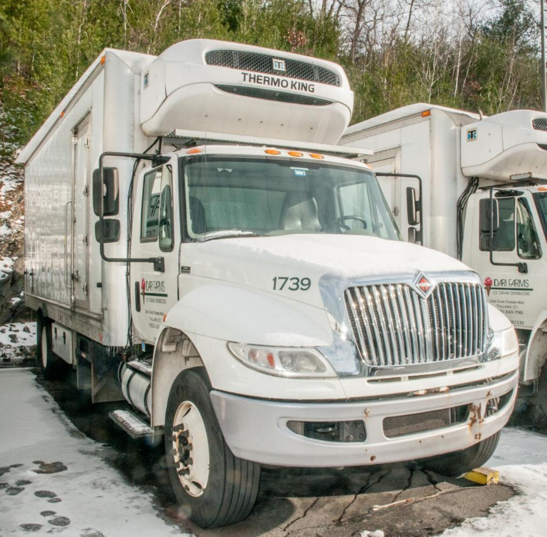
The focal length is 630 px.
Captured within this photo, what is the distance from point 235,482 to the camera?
12.5 ft

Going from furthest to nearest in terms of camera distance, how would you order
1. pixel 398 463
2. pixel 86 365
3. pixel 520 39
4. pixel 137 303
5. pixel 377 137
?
pixel 520 39, pixel 377 137, pixel 86 365, pixel 137 303, pixel 398 463

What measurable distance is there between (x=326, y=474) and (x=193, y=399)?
1.22 meters

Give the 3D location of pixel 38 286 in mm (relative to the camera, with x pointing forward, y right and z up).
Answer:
(9797, -3676, -288)

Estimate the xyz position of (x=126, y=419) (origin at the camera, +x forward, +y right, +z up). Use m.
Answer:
(5.39, -1.26, -1.30)

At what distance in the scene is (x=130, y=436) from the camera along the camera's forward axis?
6496mm

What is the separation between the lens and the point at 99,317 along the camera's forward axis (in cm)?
619

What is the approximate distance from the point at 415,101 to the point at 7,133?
1611 centimetres

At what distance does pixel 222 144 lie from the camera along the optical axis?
582 centimetres

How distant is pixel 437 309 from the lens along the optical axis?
4016mm

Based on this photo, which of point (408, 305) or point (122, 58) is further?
point (122, 58)

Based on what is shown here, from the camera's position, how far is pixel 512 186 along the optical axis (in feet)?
26.6

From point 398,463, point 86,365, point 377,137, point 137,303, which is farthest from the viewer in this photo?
point 377,137

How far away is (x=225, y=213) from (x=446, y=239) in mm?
3990

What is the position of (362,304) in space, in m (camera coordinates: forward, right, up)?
(3.79, 0.54, -0.22)

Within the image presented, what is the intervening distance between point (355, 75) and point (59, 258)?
2349cm

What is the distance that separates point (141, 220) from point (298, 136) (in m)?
1.82

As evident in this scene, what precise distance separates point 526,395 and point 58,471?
5348 millimetres

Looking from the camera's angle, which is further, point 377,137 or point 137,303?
point 377,137

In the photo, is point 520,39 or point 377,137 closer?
point 377,137

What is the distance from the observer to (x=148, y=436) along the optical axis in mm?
5121

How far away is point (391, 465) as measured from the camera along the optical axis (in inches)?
178

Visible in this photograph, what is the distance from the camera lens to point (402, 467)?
537 cm
